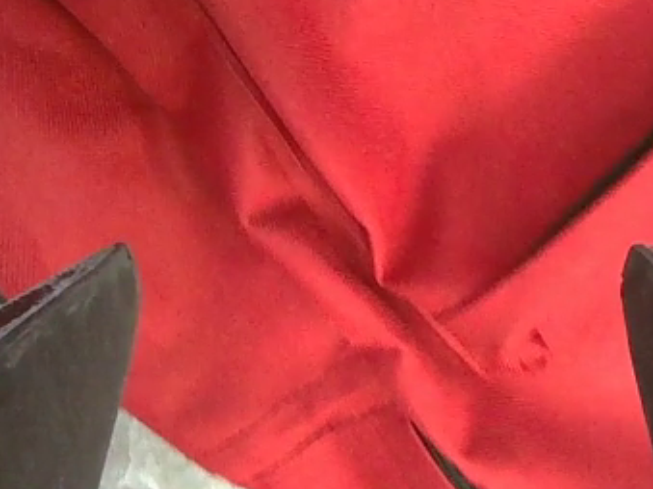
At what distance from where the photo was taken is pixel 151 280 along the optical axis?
0.710 ft

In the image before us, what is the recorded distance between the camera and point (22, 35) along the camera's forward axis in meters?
0.178

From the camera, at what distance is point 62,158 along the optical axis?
7.61 inches

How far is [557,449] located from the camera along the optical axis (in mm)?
250

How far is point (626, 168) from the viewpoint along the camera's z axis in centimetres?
23.9

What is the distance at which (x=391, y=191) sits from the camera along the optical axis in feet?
0.717

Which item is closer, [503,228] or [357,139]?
[357,139]

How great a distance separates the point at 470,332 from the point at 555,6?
0.302 ft

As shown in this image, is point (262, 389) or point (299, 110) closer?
point (299, 110)

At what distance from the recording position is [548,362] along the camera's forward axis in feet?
0.775

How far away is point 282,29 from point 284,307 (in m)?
0.075

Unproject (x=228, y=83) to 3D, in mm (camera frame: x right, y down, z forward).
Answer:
(-22, -37, 192)

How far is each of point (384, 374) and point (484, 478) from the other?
0.143 ft

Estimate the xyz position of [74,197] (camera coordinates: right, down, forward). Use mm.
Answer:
(-58, -11, 199)

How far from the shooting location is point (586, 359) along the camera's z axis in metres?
0.240

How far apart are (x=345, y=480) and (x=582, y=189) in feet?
0.360

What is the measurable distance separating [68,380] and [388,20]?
0.120 m

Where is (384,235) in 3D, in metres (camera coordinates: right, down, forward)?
(0.015, -0.002, 0.217)

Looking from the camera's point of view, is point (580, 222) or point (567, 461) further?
point (567, 461)

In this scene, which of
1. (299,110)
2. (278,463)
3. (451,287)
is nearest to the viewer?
(299,110)

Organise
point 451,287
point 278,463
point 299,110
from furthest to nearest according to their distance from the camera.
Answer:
point 278,463, point 451,287, point 299,110

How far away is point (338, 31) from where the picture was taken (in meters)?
0.196
